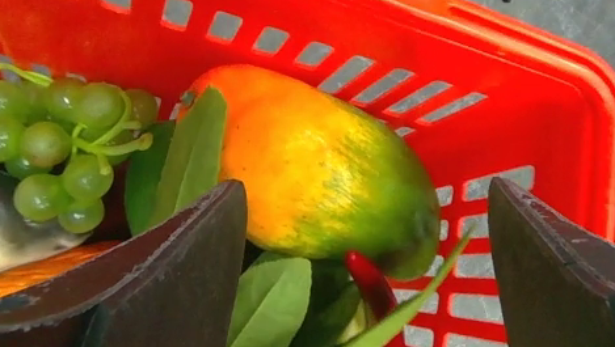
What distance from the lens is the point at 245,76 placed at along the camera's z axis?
19.3cm

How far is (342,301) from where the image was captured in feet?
0.719

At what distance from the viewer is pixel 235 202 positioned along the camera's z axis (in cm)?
13.9

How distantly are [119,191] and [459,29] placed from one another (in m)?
0.172

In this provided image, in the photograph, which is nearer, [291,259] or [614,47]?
[291,259]

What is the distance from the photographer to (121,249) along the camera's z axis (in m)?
0.103

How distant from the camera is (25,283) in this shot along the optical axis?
252 millimetres

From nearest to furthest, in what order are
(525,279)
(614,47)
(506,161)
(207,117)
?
(525,279) < (207,117) < (506,161) < (614,47)

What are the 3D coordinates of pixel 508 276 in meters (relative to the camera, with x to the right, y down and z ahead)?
(0.045, 0.023, 0.124)

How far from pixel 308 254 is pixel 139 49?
9.8cm

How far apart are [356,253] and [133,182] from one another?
0.105m

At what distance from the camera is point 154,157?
249mm

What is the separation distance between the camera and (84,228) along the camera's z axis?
253 mm

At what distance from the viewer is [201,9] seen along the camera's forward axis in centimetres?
17.7

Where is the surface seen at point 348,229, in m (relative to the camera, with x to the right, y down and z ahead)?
(0.015, 0.019, 0.200)

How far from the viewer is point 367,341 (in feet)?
0.640

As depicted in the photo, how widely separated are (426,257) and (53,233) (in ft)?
0.518

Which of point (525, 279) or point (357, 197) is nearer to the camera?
point (525, 279)

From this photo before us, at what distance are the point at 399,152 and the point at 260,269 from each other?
67 mm

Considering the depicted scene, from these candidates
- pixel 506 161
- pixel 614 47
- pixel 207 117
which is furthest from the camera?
pixel 614 47

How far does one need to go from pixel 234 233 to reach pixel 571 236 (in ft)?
0.250

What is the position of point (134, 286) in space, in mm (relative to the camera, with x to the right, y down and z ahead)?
(-25, 16, 87)
